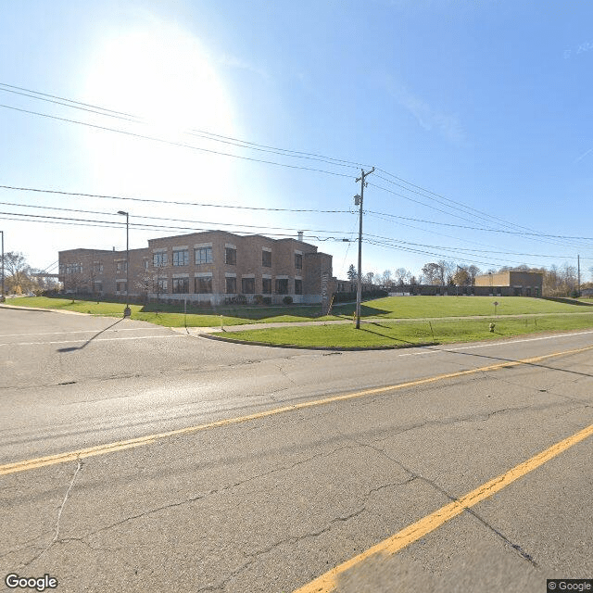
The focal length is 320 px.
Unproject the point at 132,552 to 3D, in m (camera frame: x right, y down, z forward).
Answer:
(-1.34, 2.09, 2.62)

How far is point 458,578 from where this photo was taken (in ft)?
7.89

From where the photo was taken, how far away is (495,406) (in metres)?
6.54

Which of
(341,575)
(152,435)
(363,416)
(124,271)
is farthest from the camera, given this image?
(124,271)

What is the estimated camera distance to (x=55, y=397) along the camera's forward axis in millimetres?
6785

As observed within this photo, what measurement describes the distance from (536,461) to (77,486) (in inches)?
221

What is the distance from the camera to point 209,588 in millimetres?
2271

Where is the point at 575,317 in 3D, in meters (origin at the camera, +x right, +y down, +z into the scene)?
(32.80, 2.45, 37.59)

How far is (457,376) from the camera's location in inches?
364

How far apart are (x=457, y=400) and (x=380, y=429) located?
8.73 feet

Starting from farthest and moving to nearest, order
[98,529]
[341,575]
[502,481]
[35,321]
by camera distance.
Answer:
1. [35,321]
2. [502,481]
3. [98,529]
4. [341,575]

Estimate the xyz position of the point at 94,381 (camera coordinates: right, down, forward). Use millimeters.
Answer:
(-5242, 2205, 8328)

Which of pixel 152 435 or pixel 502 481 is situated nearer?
pixel 502 481

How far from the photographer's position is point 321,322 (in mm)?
23375

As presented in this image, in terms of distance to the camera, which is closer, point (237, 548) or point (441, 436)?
point (237, 548)

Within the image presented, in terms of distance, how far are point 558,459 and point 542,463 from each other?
34 cm

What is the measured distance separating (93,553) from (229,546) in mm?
1085

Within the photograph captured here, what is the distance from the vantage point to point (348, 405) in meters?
6.47

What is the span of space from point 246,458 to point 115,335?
15434mm

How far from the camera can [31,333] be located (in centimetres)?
1722

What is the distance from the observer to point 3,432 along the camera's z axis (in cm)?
497

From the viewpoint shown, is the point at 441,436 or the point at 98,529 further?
the point at 441,436

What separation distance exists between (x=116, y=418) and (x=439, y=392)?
268 inches
